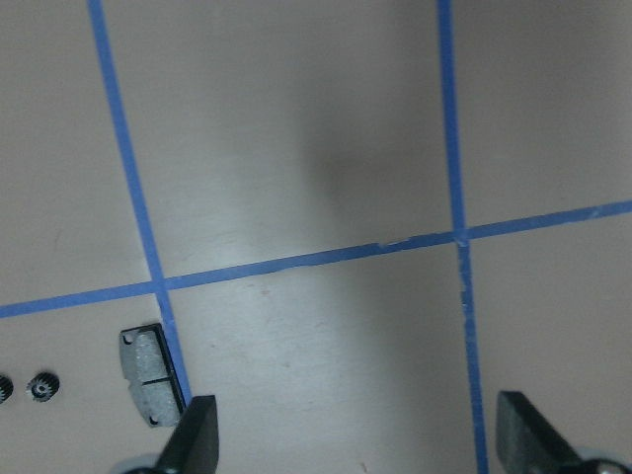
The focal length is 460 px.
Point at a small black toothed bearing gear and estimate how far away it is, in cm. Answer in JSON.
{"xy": [42, 387], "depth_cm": 38.7}
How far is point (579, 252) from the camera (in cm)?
37.0
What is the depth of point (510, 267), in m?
0.37
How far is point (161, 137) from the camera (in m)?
0.35
